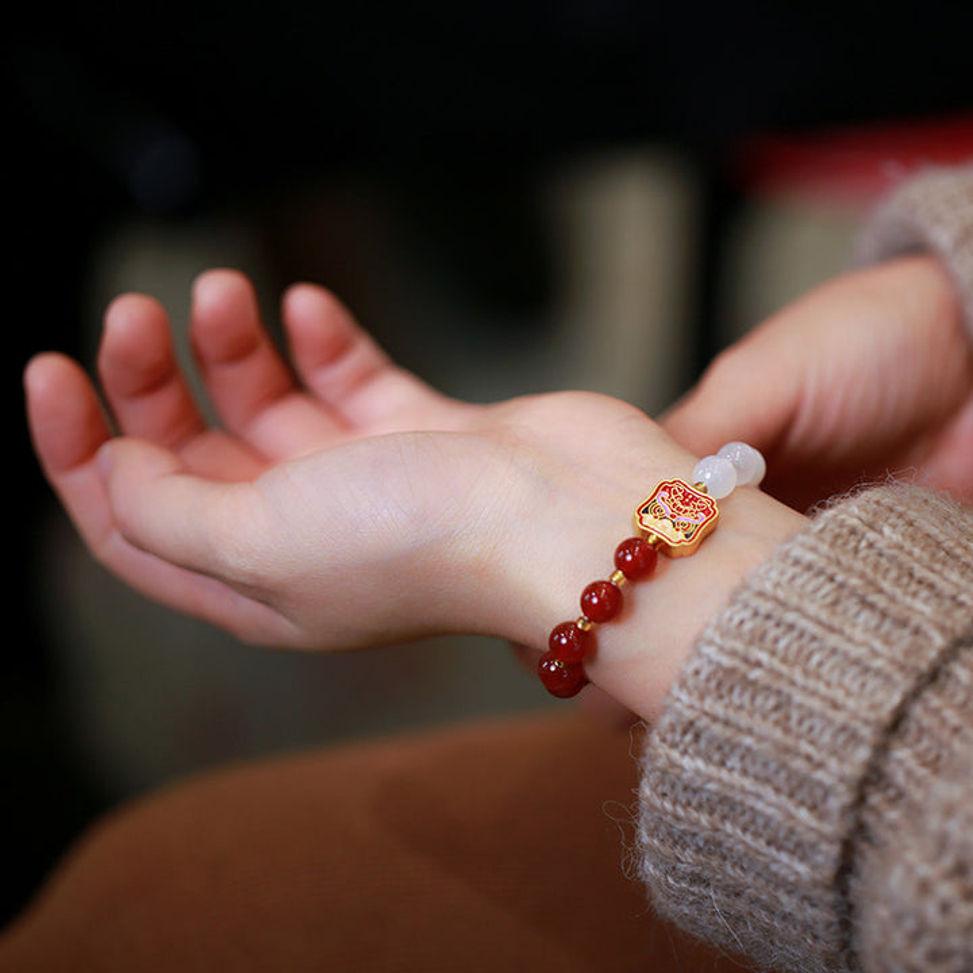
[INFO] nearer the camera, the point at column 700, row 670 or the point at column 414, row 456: point at column 700, row 670
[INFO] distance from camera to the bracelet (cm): 27.9
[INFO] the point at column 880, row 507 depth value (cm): 27.0
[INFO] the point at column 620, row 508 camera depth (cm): 29.7
